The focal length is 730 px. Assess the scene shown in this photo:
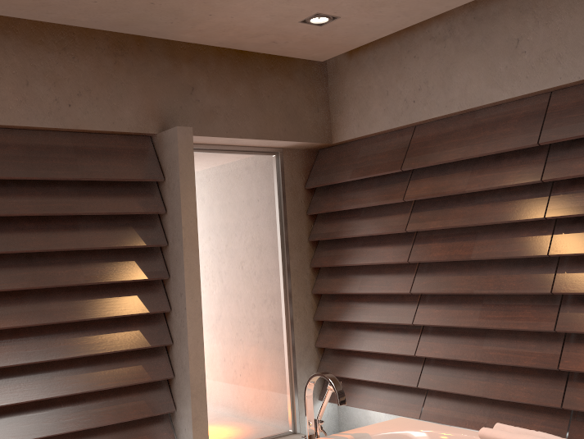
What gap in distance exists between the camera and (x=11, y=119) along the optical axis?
383 centimetres

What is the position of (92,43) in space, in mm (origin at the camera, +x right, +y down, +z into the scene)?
(-1136, -1005, 4128)

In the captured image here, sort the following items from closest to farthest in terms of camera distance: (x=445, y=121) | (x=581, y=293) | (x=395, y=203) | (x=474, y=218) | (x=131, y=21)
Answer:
(x=581, y=293) < (x=131, y=21) < (x=474, y=218) < (x=445, y=121) < (x=395, y=203)

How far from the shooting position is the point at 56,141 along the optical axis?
401cm

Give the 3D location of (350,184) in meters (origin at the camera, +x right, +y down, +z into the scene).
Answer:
(0.40, -0.24, 5.02)

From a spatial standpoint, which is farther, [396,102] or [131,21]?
[396,102]

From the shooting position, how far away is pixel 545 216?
368cm

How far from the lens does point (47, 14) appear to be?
361 centimetres

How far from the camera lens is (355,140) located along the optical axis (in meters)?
5.06

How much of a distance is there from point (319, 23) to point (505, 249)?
1.60 metres

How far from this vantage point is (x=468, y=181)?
4.10 metres

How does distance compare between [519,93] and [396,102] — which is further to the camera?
[396,102]

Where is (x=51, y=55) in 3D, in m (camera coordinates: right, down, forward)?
(-1.32, -0.90, 3.98)

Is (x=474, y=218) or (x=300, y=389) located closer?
(x=474, y=218)

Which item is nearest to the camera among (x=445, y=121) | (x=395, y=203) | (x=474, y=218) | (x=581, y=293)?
(x=581, y=293)

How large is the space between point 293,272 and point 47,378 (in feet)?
6.31

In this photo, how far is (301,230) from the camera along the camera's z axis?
17.2 feet

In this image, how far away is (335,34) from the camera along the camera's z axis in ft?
13.9

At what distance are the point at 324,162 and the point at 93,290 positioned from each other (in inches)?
77.4

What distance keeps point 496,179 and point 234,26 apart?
1.66 m

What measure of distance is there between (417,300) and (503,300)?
64 cm

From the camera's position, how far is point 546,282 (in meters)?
3.71

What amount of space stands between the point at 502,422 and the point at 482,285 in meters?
0.74
